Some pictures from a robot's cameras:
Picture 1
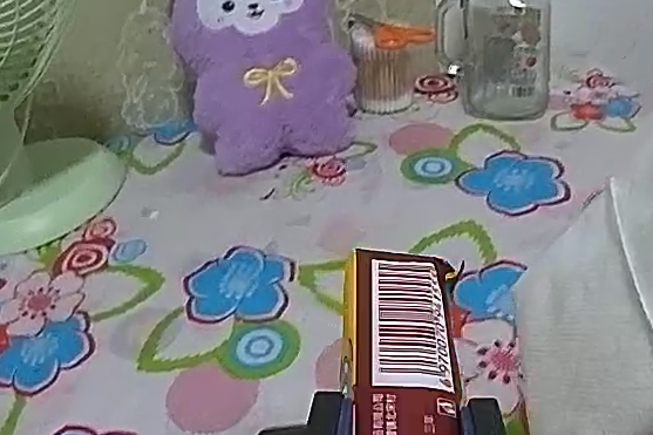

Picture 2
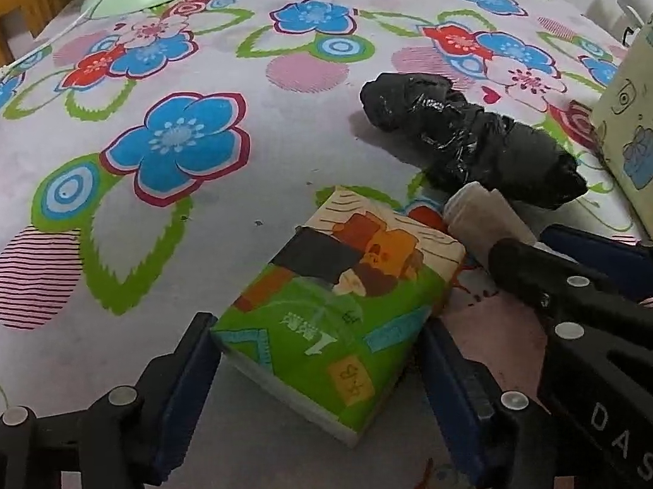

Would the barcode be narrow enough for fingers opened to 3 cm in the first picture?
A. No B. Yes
B
